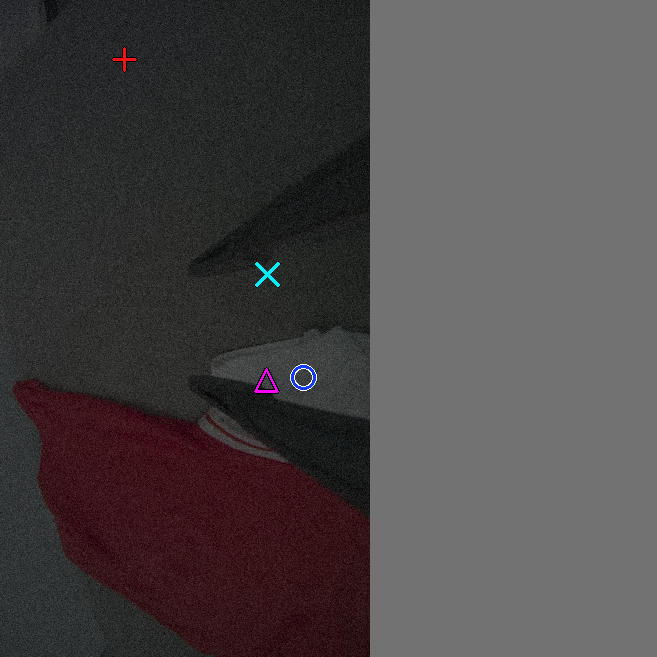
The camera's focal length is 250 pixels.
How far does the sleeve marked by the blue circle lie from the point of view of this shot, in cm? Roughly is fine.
16

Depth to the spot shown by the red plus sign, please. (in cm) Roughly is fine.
18

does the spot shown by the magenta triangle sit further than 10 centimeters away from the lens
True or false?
true

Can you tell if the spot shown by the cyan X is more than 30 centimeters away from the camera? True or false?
false

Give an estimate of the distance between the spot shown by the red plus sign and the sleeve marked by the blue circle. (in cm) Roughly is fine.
27

